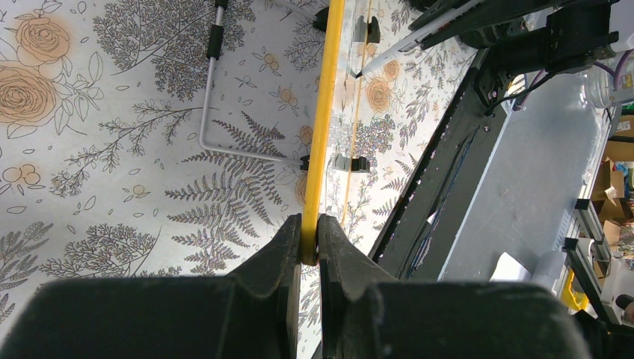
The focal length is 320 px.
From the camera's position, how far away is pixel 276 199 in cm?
31.4

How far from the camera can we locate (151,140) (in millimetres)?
250

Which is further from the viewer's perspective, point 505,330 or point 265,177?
point 265,177

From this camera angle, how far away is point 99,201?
232 millimetres

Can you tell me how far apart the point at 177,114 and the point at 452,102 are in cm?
39.2

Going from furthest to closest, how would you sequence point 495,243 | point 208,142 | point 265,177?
point 495,243 > point 265,177 > point 208,142

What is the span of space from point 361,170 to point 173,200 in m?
0.18

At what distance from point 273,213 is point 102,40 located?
19.2 centimetres

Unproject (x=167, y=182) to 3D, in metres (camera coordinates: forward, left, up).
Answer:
(0.257, 0.122, 0.001)

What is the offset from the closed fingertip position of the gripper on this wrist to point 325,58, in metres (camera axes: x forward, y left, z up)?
(-0.023, -0.005, 0.067)

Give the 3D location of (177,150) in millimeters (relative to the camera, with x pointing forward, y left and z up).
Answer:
(261, 115, 26)

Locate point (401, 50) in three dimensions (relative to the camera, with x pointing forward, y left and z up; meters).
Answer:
(0.239, -0.062, 0.099)

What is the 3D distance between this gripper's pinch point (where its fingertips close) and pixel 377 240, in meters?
0.26

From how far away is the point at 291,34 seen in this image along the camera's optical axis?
0.32 meters

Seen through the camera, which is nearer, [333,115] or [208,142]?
[333,115]

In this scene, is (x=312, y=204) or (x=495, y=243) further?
(x=495, y=243)

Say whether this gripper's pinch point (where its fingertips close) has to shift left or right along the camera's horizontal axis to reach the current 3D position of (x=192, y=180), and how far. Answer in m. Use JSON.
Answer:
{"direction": "left", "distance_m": 0.103}

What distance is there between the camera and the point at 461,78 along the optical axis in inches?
19.11

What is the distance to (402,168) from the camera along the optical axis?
0.42 metres

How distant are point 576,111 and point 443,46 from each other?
1.736 feet

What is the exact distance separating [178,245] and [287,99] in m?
0.17

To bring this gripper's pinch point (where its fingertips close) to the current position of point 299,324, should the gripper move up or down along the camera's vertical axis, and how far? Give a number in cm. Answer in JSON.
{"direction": "down", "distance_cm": 13.0}

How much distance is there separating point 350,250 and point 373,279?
0.075ft

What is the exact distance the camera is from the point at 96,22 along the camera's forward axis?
226mm

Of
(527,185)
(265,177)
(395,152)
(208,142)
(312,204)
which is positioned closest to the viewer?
(312,204)

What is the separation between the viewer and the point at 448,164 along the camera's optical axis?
0.47 m

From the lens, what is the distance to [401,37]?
1.334ft
